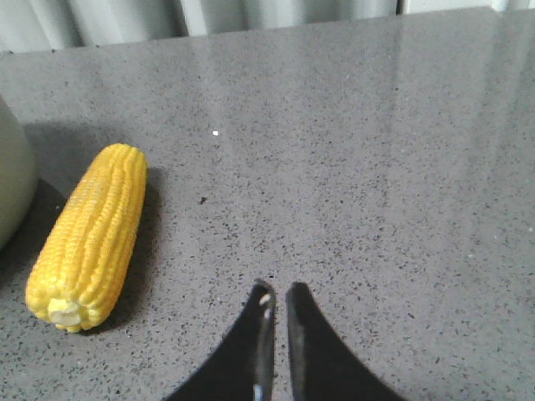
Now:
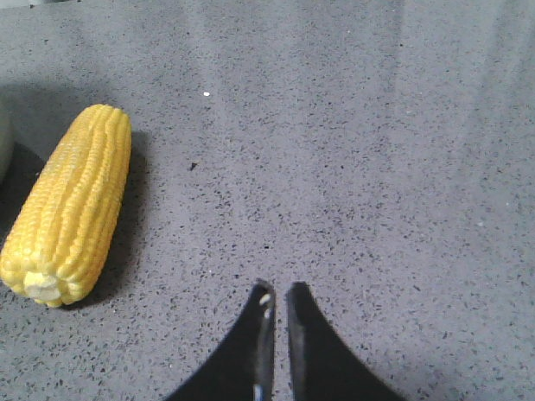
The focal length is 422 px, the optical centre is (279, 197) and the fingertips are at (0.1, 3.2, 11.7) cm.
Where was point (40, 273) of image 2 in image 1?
[63, 300]
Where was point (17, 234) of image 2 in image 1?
[44, 264]
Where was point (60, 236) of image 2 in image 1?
[82, 265]
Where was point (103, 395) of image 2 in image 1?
out of view
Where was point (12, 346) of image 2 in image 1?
[33, 369]
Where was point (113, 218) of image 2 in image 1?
[129, 249]
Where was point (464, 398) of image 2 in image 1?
out of view
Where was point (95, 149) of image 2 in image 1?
[115, 185]
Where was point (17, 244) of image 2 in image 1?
[44, 272]
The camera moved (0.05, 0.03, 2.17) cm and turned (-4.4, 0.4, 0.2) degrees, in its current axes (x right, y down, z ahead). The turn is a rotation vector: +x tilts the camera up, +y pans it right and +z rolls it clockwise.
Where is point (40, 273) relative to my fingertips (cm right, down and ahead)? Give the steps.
Match in image 1: (63, 300)
Lens distortion: small
Corrected for the turn = (63, 300) rotated by (4.4, -0.4, -0.2) degrees = (63, 267)
Shift in x = 63 - 40 = 23 px
Pixels from centre = 63 - 279 = -216 px
Depth = (focal length × move right - pixels from centre × move ahead) / shift = (422 × 0.05 - (-216) × 2.17) / 23 = (21.1 - (-468.72)) / 23 = 489.82 / 23 = 21.3 cm
Right of the camera = (x - centre x) × depth / focal length = (40 - 279) × 21.3 / 422 = -12.1 cm
Down from the camera = (y - centre y) × depth / focal length = (273 - 197) × 21.3 / 422 = 3.8 cm
Offset = (right, down, depth) - fingertips = (-12.1, 3.8, 21.3) - (0.1, 3.2, 11.7) = (-12.2, 0.6, 9.6) cm
Between the fingers? no
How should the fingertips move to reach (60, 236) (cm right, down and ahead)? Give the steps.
Match in image 1: (82, 265)
Lens distortion: small
Corrected for the turn = (82, 265) rotated by (4.4, -0.4, -0.2) degrees = (80, 233)
Shift in x = 80 - 60 = 20 px
Pixels from centre = 80 - 279 = -199 px
Depth = (focal length × move right - pixels from centre × move ahead) / shift = (422 × 0.05 - (-199) × 2.17) / 20 = (21.1 - (-431.83)) / 20 = 452.93 / 20 = 22.6 cm
Right of the camera = (x - centre x) × depth / focal length = (60 - 279) × 22.6 / 422 = -11.7 cm
Down from the camera = (y - centre y) × depth / focal length = (236 - 197) × 22.6 / 422 = 2.1 cm
Offset = (right, down, depth) - fingertips = (-11.7, 2.1, 22.6) - (0.1, 3.2, 11.7) = (-11.8, -1.1, 10.9) cm
Between the fingers? no
